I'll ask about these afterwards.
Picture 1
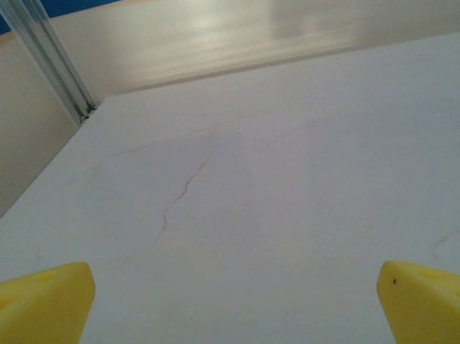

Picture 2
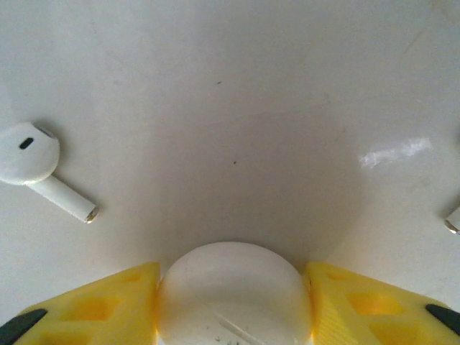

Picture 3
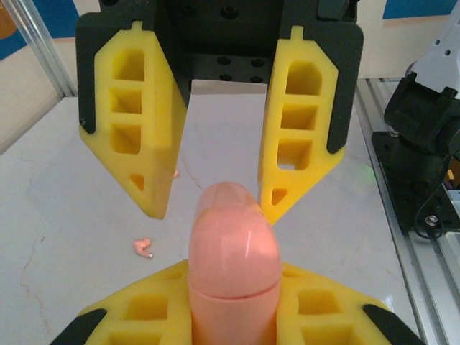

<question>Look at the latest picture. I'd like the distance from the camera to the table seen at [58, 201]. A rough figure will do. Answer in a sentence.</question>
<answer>It's about 46 cm away.</answer>
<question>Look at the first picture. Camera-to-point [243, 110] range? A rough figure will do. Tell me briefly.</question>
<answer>Roughly 34 cm from the viewpoint.</answer>
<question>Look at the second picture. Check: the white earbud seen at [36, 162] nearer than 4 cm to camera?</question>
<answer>No.</answer>
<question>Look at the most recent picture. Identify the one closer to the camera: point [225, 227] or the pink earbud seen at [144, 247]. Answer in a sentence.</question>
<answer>Point [225, 227] is nearer the lens.</answer>
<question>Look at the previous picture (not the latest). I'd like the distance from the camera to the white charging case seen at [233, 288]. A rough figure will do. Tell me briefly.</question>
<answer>8 cm, roughly.</answer>
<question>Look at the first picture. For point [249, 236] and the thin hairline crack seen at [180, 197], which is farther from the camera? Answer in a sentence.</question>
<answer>It would be the thin hairline crack seen at [180, 197].</answer>
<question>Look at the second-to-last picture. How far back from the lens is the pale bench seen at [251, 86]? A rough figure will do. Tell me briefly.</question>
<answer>Close to 7 cm.</answer>
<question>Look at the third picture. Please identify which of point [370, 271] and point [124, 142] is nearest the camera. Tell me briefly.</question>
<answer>Looks like point [124, 142].</answer>
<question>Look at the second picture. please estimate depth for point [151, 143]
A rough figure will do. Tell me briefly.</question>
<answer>Close to 8 cm.</answer>
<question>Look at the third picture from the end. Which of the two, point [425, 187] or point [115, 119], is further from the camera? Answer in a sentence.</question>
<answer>I think point [115, 119].</answer>
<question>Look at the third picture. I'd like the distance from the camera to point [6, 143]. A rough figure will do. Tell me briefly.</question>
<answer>Depth: 61 cm.</answer>
